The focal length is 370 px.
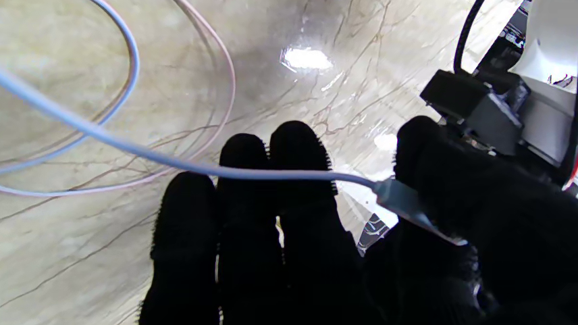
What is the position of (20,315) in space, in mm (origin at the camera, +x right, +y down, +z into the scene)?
(-160, 92, 246)

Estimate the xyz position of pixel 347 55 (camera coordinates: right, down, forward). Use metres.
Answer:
(0.052, -0.093, 0.315)

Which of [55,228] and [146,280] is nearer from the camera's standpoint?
[55,228]

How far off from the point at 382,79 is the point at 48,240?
33.1 centimetres

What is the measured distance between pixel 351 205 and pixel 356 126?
0.277 metres

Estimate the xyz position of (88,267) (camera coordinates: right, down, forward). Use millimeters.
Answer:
(-129, 68, 262)

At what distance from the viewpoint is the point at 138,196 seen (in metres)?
0.249

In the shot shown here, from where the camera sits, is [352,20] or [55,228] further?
[352,20]

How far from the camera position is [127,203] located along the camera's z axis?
0.247m

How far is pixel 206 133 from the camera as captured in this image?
0.255 m

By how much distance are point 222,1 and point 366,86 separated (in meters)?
0.224

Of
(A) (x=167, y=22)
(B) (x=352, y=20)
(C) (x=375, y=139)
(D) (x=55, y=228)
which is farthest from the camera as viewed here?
(C) (x=375, y=139)

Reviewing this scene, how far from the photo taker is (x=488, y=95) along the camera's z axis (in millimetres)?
151

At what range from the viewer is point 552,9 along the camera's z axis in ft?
0.621

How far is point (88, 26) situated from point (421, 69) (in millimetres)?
412

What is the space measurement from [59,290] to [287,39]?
0.218 meters

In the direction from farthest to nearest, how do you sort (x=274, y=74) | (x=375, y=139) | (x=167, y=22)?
(x=375, y=139)
(x=274, y=74)
(x=167, y=22)

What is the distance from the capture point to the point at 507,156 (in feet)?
0.582

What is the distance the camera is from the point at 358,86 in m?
0.372

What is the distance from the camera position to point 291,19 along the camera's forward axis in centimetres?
23.9

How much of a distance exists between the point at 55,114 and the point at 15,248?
0.290 ft

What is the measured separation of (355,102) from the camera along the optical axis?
39.5 cm

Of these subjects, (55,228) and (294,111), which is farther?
(294,111)
